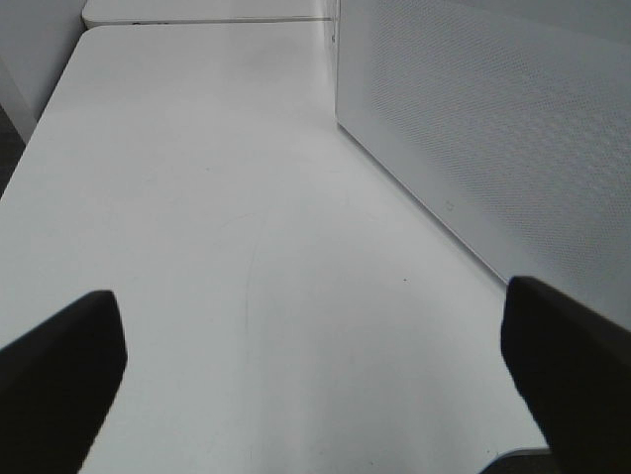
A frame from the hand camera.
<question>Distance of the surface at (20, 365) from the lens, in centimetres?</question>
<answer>Close to 8.5 centimetres.</answer>
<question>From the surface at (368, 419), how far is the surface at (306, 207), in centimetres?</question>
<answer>I'd say 20.0 centimetres.</answer>
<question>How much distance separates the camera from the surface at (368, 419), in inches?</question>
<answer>13.6 inches.</answer>
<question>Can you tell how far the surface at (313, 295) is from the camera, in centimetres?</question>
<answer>40.8 centimetres or so.</answer>
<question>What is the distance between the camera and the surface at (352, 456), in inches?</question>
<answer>Its depth is about 13.1 inches.</answer>
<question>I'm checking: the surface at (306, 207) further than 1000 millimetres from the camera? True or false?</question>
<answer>false</answer>
